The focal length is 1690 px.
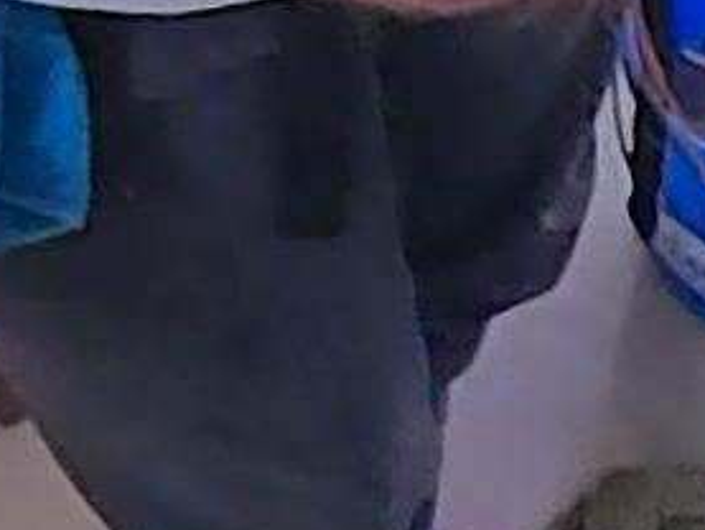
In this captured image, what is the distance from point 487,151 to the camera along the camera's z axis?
28.89 inches

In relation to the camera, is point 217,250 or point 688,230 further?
point 688,230

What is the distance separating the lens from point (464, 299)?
2.585ft

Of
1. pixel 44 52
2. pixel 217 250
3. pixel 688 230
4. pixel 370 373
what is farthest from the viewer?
pixel 688 230

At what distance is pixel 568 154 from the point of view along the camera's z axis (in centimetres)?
78.7

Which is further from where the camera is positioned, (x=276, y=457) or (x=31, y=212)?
(x=276, y=457)

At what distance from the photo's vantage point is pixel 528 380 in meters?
1.211

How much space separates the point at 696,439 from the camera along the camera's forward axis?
120.8cm

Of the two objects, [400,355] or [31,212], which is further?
[400,355]

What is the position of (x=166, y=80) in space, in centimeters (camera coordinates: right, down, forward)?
(-5.8, -5.8, 54.3)

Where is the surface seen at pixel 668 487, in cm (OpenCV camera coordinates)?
(22.1, 15.7, 116.9)

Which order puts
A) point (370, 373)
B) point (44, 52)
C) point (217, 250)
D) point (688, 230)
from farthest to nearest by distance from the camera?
point (688, 230)
point (370, 373)
point (217, 250)
point (44, 52)

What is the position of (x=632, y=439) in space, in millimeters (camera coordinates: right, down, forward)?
(203, 126, 1209)

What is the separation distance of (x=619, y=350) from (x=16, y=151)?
0.784 meters

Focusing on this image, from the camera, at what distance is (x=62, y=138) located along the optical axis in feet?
1.749

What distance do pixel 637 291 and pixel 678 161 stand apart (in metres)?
0.143

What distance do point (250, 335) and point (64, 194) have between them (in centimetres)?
13.9

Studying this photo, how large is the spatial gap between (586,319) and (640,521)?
6.76 inches

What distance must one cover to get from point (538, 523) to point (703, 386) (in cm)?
16.8

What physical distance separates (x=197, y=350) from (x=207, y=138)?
0.118 m

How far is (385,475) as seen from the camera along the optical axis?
732mm

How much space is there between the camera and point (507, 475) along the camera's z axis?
118.0 centimetres

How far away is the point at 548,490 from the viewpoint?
3.883 feet
